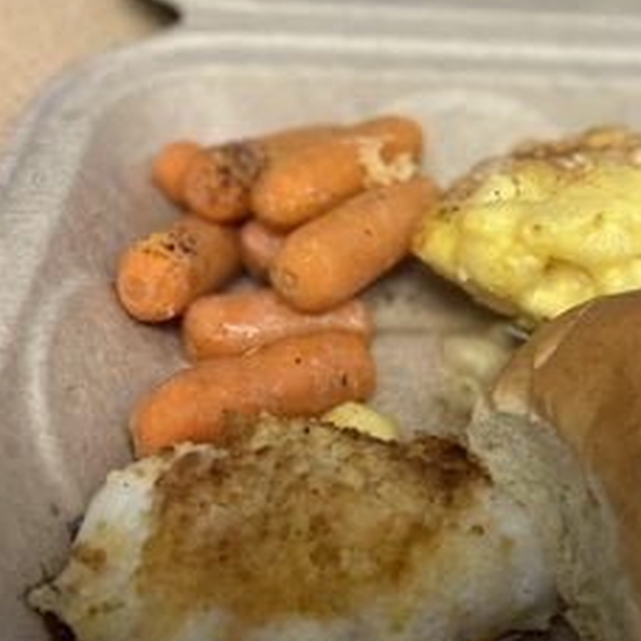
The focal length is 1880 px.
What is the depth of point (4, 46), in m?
0.424
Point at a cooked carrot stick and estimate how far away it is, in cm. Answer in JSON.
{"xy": [254, 389], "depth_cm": 35.3}
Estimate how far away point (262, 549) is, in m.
0.307
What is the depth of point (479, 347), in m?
0.388
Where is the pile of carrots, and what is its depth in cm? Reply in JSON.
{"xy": [288, 245], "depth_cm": 37.5}
